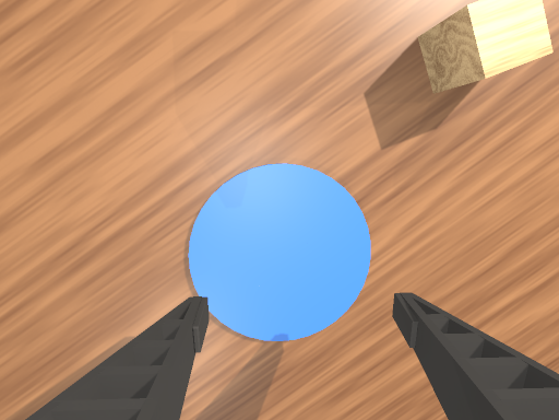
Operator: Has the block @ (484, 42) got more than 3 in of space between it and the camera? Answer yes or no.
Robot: yes
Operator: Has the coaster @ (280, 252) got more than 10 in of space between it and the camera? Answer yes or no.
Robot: no
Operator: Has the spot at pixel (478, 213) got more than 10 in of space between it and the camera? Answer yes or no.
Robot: no
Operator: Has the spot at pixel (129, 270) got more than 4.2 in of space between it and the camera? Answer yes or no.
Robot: yes
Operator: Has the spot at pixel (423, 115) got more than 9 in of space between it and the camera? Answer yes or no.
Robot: no
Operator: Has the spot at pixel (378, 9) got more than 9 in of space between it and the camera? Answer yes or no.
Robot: no
